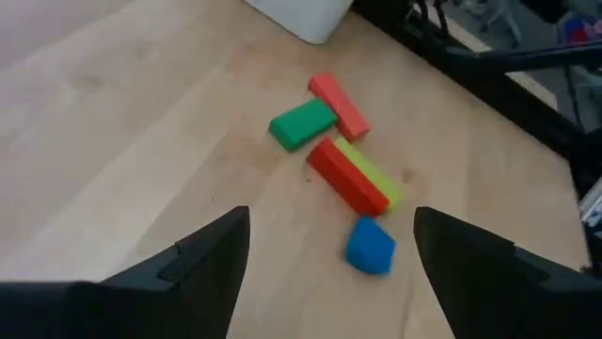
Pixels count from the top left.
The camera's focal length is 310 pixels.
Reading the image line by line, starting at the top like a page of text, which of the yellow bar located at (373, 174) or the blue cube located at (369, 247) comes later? the blue cube
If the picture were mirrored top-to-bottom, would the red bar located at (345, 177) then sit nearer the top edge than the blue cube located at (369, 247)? no
